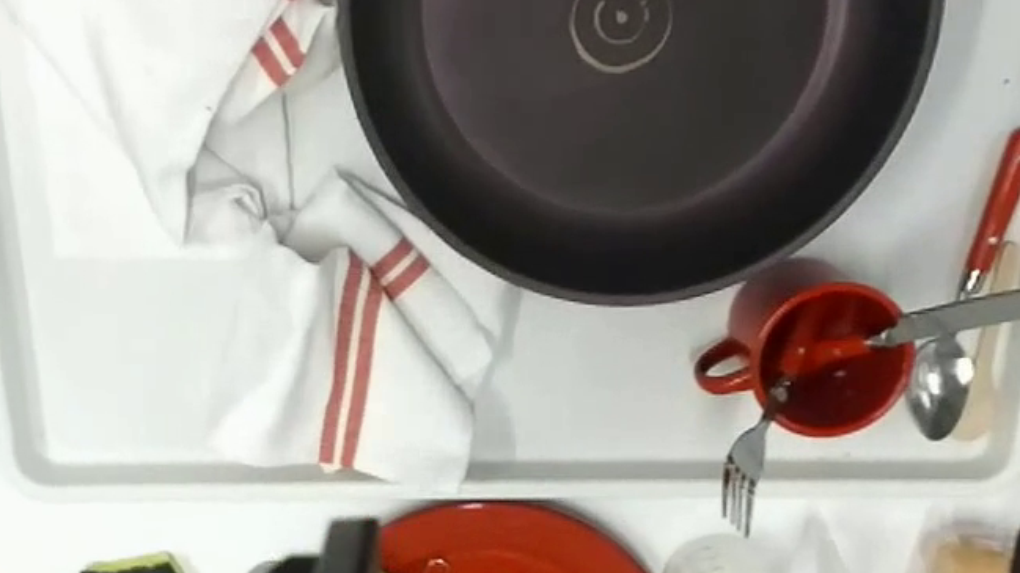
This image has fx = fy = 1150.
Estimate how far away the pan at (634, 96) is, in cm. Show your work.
Real size ≈ 29.6 cm
Edges: (348, 83), (923, 83)
Size in the image = 923 - 348 = 575 px
Depth = focal length * real size / size in the image = 1150 * 29.6 / 575 = 59.2 cm
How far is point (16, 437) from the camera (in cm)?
72.2
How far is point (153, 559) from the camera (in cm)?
77.3
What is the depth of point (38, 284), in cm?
70.4
